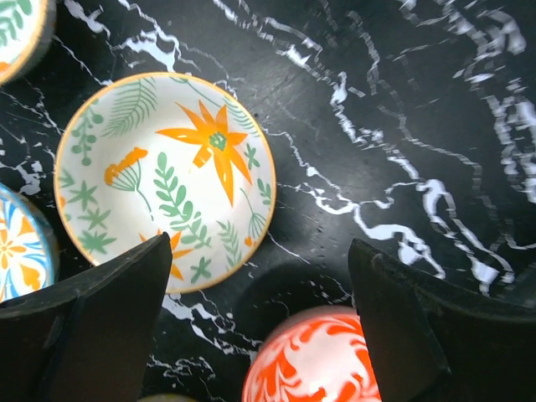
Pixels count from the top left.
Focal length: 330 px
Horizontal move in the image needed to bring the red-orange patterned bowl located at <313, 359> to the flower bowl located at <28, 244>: left.
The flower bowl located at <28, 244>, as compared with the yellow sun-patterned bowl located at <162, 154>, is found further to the left in the image.
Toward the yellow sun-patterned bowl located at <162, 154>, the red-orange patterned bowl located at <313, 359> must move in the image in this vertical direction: up.
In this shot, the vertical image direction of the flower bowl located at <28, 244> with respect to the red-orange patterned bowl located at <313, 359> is up.
